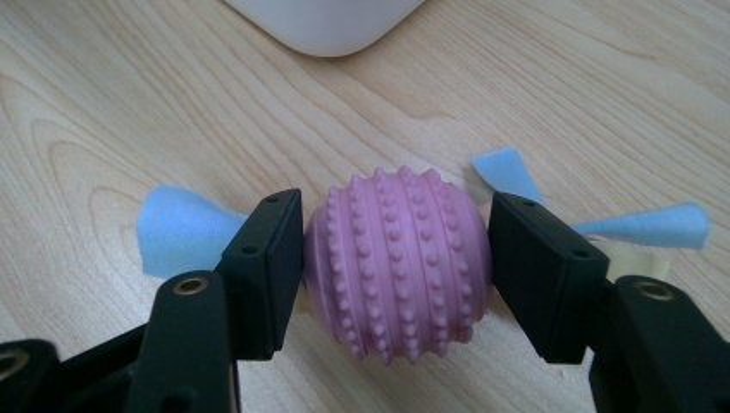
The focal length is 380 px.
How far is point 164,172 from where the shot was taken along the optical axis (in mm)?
152

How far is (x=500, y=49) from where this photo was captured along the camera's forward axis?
178mm

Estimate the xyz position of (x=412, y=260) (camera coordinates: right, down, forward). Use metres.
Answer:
(0.011, 0.012, 0.085)

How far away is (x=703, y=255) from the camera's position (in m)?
0.147

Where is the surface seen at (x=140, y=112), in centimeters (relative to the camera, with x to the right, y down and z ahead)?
(-9.7, -4.0, 16.1)

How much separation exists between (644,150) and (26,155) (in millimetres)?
261

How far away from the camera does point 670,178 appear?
0.158 m

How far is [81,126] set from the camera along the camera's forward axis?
158 mm

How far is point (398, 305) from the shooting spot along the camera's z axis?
8.4 centimetres

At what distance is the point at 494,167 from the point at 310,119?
0.263ft

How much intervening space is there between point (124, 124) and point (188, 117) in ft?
0.088

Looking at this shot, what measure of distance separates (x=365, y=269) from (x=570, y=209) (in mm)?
109

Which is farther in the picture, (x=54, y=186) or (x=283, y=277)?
(x=54, y=186)

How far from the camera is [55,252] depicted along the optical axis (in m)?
0.140

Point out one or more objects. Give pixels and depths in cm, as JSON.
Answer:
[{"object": "wooden table", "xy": [129, 104], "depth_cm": 16.2}, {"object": "pink studded ball", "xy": [396, 262], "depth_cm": 8.4}]

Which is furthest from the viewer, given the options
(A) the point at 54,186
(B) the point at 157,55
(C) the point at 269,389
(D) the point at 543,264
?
(B) the point at 157,55

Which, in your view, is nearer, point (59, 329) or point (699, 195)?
point (59, 329)

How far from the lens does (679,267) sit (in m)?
0.145
